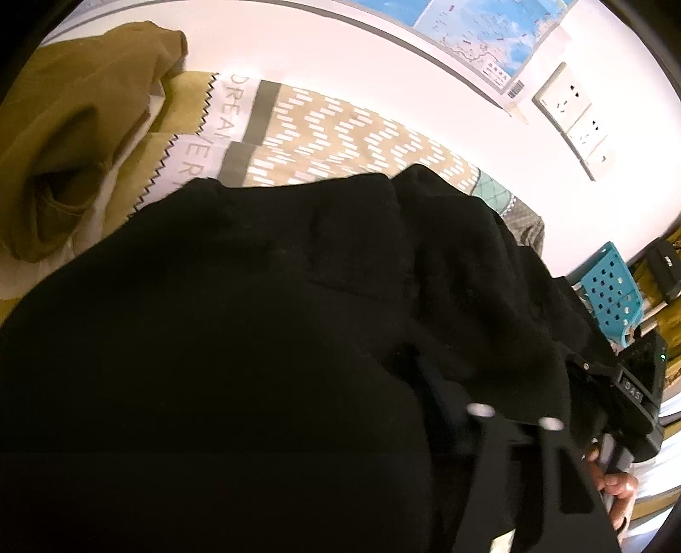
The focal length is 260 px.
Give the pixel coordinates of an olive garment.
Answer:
(76, 136)

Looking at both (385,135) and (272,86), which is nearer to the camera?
(272,86)

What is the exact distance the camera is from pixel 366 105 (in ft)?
0.78

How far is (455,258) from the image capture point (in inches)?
5.79

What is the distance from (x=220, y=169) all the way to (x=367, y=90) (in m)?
0.18

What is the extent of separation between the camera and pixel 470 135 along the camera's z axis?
263 millimetres

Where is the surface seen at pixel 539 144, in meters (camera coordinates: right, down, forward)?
(0.292, -0.218, 0.256)

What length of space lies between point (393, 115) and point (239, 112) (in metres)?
0.17

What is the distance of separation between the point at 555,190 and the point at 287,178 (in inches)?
18.07

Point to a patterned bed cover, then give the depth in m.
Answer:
(340, 132), 0.242 m

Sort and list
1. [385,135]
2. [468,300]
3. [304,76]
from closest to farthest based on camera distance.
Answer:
[468,300]
[304,76]
[385,135]

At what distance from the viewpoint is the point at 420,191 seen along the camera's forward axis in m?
0.17

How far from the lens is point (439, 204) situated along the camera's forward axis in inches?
6.31

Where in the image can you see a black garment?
(264, 340)

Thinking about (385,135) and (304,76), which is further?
(385,135)

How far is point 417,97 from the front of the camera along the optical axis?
0.23 metres

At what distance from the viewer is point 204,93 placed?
0.602ft

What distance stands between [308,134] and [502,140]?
260 mm

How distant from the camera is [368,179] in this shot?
15.3 centimetres

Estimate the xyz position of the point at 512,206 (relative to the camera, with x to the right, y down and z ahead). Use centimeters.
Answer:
(28.1, -14.1, 34.6)
